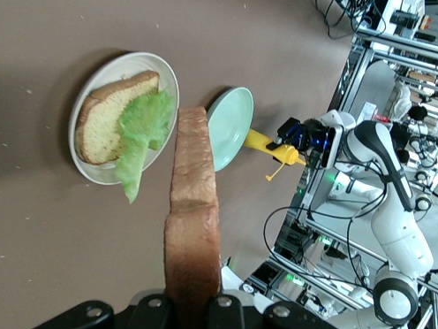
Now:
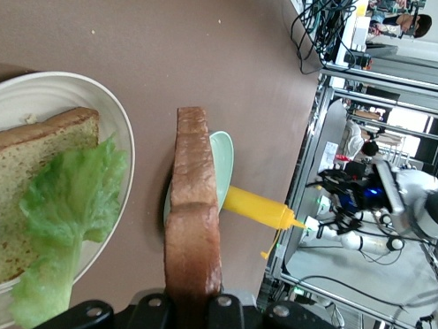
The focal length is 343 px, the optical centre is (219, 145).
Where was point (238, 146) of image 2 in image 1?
[260, 101]
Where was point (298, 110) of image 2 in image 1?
[326, 71]
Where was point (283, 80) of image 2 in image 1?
[308, 45]
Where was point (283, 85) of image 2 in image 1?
[308, 49]
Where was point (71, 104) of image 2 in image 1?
[145, 68]
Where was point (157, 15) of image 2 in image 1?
[197, 9]
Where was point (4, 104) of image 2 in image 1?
[115, 69]
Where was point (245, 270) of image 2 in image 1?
[266, 204]
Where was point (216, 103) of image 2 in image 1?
[241, 66]
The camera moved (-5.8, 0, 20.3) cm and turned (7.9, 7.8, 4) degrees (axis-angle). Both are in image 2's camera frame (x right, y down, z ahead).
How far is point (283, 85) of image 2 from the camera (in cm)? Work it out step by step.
Same point in image 1: (308, 49)
Lens distortion: small
Corrected for the turn = (308, 49) rotated by (-7.9, -7.8, -4) degrees = (253, 96)
Parallax in x = 253 − 283 = -30 px
Pixels from centre = 253 − 219 = 34 px
Depth = (focal length × move right − pixels from centre × move ahead) ÷ parallax = (343 × (-5.8) − 34 × 20.3) ÷ (-30) = (-1989.4 − 690.2) ÷ (-30) = -2679.6 ÷ (-30) = 89.3 cm
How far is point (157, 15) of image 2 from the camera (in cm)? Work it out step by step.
Same point in image 1: (197, 9)
Lens distortion: small
Corrected for the turn = (197, 9) rotated by (-7.9, -7.8, -4) degrees = (144, 63)
Parallax in y = 63 − 15 = 48 px
Pixels from centre = 63 − 145 = -82 px
Depth = (focal length × move down − pixels from centre × move ahead) ÷ parallax = (343 × 0 − (-82) × 20.3) ÷ 48 = (0 − (-1664.6)) ÷ 48 = 1664.6 ÷ 48 = 34.7 cm
